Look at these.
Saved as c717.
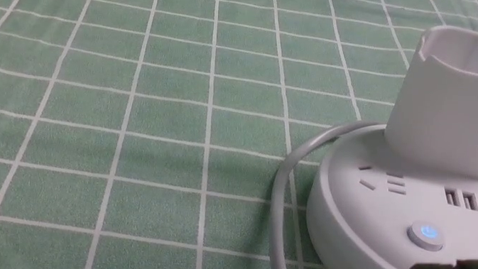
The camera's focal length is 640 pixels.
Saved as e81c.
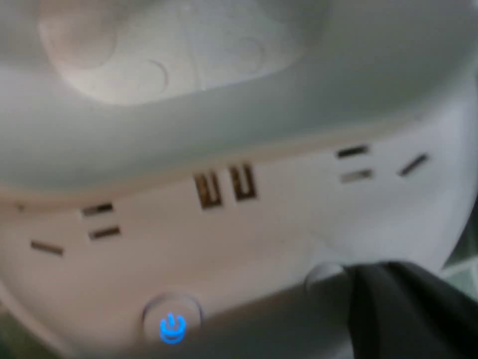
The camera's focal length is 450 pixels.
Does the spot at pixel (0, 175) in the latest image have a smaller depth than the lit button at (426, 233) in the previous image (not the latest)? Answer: Yes
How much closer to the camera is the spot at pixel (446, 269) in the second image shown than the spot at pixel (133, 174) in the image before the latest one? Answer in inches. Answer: 7.2 inches
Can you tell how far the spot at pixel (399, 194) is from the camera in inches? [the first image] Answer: 12.3 inches
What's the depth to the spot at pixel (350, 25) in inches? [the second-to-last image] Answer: 21.0 inches
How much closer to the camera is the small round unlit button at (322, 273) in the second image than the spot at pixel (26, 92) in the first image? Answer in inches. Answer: 10.4 inches
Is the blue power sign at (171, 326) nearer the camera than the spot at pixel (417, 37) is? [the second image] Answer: No
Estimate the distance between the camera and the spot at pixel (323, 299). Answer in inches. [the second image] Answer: 4.8 inches
